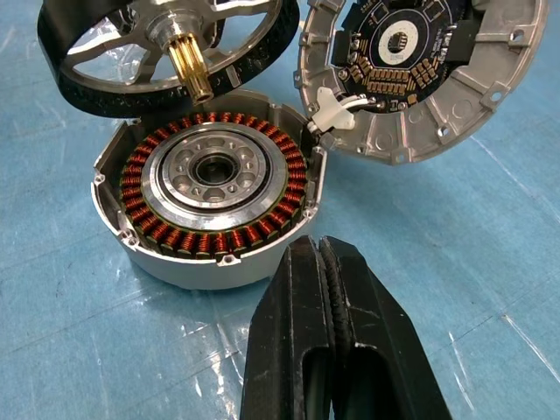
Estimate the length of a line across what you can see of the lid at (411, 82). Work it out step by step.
Physical size ~ 8.3 cm
Edge pixels: (295, 82), (518, 82)
Apparent size = 518 - 295 = 223 px
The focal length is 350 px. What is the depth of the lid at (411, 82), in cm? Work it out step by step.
Depth = focal length * physical size / apparent size = 350 * 8.3 / 223 = 13.0 cm
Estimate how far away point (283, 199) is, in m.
0.136
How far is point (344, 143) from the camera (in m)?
0.138
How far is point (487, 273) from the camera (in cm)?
15.6
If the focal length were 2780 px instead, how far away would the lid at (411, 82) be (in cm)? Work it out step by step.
Depth = focal length * physical size / apparent size = 2780 * 8.3 / 223 = 103.5 cm
